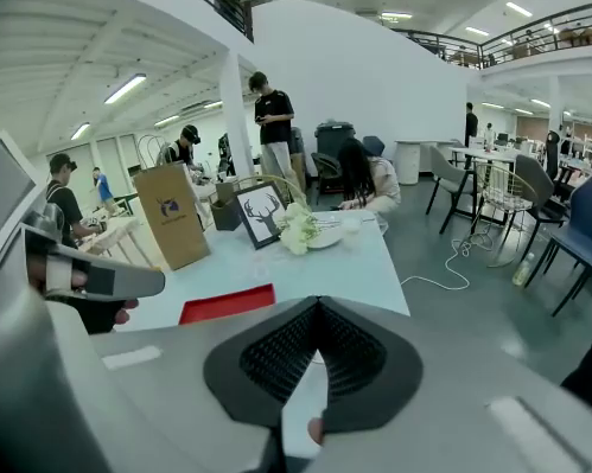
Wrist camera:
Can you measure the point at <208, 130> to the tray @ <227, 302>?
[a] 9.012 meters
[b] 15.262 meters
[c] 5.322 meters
[c] 5.322 meters
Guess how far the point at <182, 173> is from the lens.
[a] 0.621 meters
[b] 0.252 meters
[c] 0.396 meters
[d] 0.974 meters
[c] 0.396 meters
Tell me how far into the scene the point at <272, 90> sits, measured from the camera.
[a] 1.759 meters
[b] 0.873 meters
[a] 1.759 meters
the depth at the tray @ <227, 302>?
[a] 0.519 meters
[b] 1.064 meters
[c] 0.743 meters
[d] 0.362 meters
[d] 0.362 meters
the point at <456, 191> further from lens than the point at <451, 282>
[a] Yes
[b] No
[a] Yes
